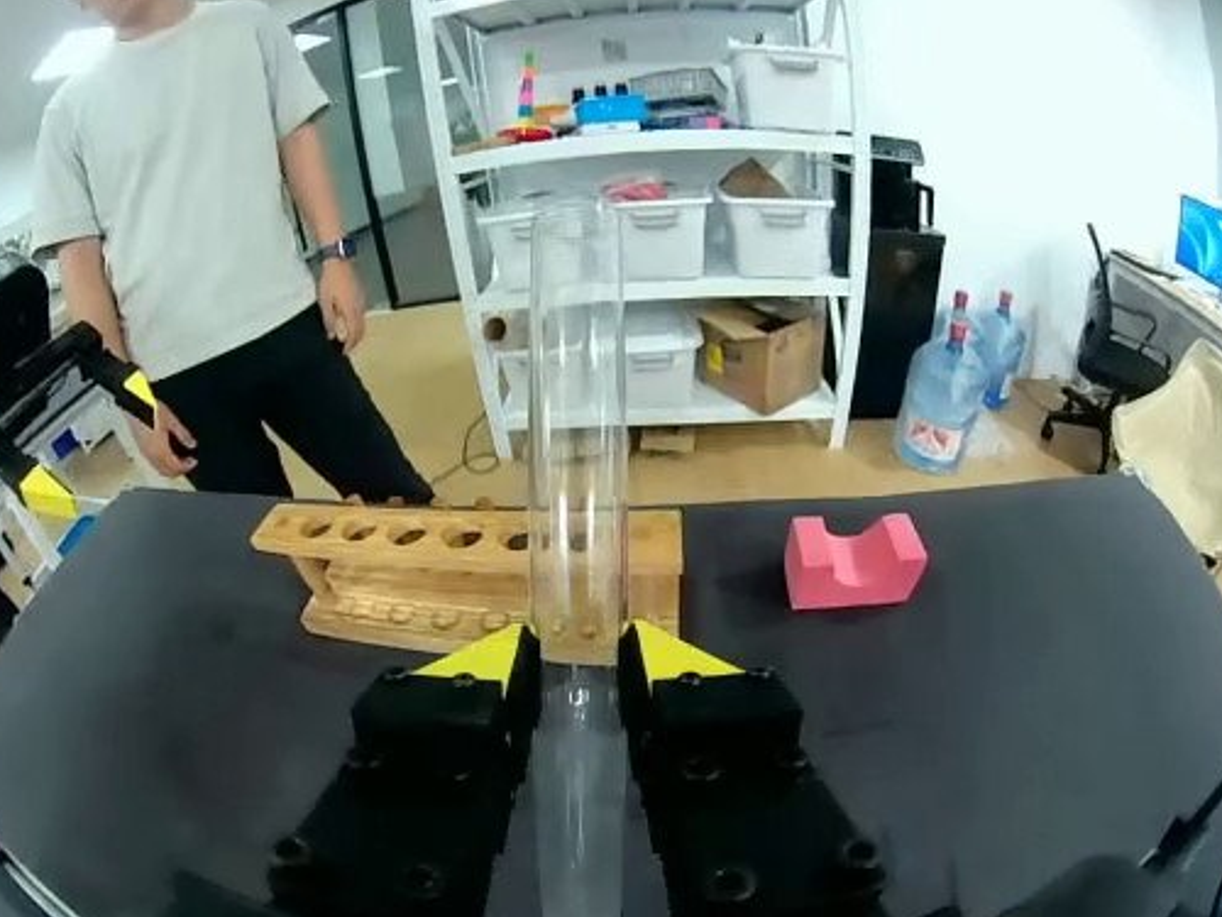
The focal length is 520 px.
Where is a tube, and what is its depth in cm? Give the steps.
Position in the image: (575, 279)
Edge pixels: (531, 588), (621, 588)
Span in the image = 621 - 531 = 90 px
True span ~ 1.9 cm
Distance = focal length * true span / span in the image = 520 * 1.9 / 90 = 11.0 cm
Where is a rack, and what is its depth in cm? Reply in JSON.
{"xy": [468, 30], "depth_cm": 126.1}
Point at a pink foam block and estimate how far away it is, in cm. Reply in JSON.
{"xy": [863, 568], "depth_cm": 27.1}
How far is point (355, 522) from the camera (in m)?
0.260
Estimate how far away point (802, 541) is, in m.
0.276
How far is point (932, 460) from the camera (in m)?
1.412
